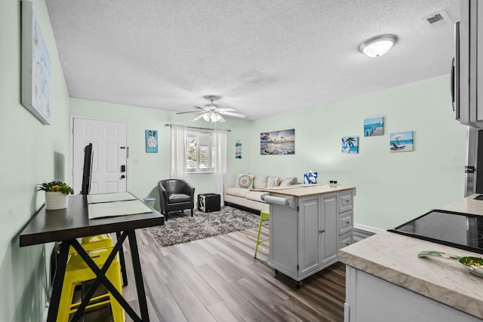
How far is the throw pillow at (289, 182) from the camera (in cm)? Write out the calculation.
Endpoints: (279, 183), (297, 181)
True span ≈ 40.5 cm
Span in pixels = √((297 − 279)² + (183 − 181)²) = 18 px
Focal length ≈ 220 px
Distance = focal length × true span / span in pixels = 220 × 40.5 / 18 = 495.0 cm
